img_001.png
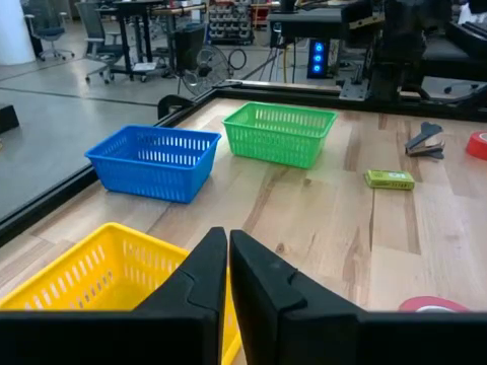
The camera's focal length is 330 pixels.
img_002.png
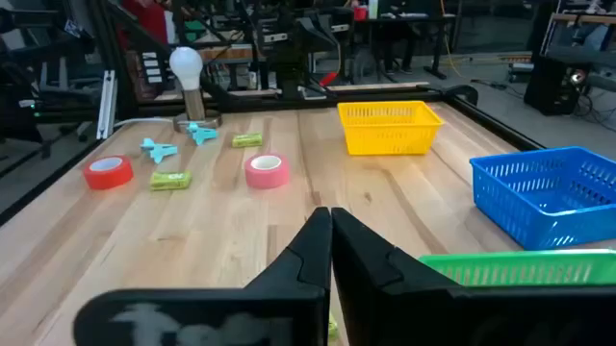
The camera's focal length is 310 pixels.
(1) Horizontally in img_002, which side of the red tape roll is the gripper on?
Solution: Right
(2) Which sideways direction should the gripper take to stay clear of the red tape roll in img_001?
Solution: Left
